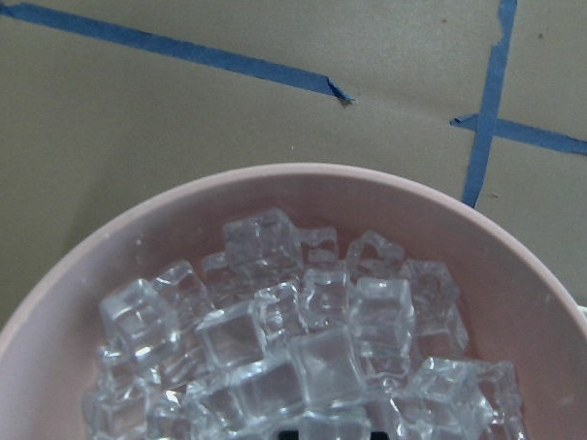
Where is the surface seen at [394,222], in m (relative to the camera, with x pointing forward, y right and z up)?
(0.169, 0.038, -0.001)

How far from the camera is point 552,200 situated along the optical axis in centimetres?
24.5

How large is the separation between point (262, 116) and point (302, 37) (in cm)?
5.0

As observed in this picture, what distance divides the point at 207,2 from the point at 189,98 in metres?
0.055

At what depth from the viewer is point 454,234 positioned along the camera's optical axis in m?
0.157

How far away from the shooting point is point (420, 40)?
0.249m

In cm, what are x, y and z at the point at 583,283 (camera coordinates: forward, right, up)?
(24.2, 15.7, -3.4)

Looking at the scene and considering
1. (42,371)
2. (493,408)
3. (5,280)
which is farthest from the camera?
(5,280)

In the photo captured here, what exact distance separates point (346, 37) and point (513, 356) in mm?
179

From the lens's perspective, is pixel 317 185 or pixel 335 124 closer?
pixel 317 185

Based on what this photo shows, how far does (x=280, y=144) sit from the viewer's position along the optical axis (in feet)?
0.790

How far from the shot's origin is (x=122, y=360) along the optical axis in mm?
171

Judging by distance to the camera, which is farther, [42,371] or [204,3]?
[204,3]

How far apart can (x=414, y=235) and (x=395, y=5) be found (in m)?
0.149

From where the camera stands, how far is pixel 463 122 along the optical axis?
24.6cm

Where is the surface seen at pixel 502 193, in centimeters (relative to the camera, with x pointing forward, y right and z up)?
(24.4, 11.4, 1.5)

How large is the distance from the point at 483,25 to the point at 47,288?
0.251 m

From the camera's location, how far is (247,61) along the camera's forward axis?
243 millimetres

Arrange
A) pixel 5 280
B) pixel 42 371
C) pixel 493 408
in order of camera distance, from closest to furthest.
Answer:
pixel 42 371
pixel 493 408
pixel 5 280

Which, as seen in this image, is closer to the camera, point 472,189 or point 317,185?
point 317,185

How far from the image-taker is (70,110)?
238mm

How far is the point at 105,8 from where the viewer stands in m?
0.242

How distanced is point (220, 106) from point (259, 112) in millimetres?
21
